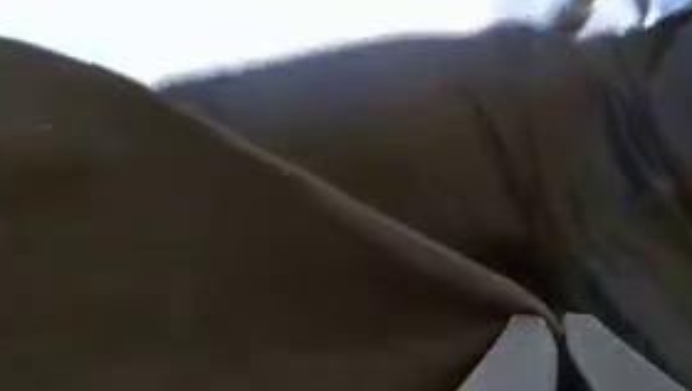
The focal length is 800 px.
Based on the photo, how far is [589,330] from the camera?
9.4 centimetres

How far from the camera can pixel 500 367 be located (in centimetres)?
8.4

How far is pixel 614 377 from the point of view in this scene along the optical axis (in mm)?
78

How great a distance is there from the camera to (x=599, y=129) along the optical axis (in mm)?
597

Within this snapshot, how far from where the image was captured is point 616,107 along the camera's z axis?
597 mm

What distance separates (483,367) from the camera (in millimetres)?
84
